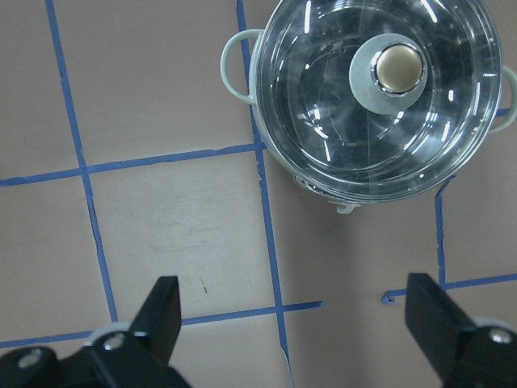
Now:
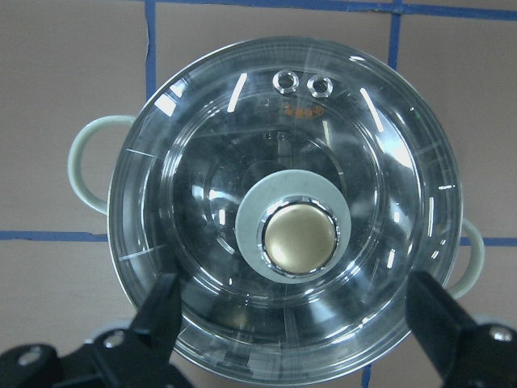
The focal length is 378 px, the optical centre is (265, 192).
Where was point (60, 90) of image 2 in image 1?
[175, 41]
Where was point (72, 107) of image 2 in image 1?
[186, 54]
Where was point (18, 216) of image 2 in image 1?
[157, 145]
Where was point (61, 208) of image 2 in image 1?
[188, 134]
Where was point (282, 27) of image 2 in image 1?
out of view
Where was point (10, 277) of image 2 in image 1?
[158, 194]
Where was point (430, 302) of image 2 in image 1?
on the gripper
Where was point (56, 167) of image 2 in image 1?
[181, 102]
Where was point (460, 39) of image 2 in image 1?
out of view
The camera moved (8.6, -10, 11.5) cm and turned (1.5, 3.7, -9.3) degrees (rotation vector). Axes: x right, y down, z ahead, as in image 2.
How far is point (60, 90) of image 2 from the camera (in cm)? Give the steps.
Same point in image 1: (175, 41)
Lens distortion: small
Without the rotation = (175, 41) rotated by (-1.5, -3.7, 9.3) degrees = (175, 36)
Parallax in x = 175 - 60 = 115 px
Pixels from centre = 175 - 265 = -90 px
Depth = (focal length * move right - pixels from centre * move ahead) / parallax = (378 * 8.6 - (-90) * 11.5) / 115 = (3250.8 - (-1035)) / 115 = 4285.8 / 115 = 37.3 cm
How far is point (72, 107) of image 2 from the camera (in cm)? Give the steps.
Same point in image 1: (186, 54)
Lens distortion: small
Without the rotation = (186, 54) rotated by (-1.5, -3.7, 9.3) degrees = (184, 50)
Parallax in x = 184 - 72 = 112 px
Pixels from centre = 184 - 265 = -81 px
Depth = (focal length * move right - pixels from centre * move ahead) / parallax = (378 * 8.6 - (-81) * 11.5) / 112 = (3250.8 - (-931.5)) / 112 = 4182.3 / 112 = 37.3 cm
